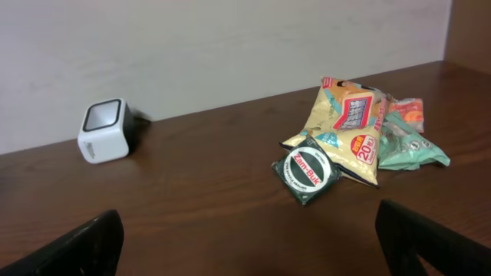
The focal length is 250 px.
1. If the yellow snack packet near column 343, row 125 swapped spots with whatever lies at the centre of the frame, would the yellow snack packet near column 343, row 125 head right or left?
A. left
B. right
A.
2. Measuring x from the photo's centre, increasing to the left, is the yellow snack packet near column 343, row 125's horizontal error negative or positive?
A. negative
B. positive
A.
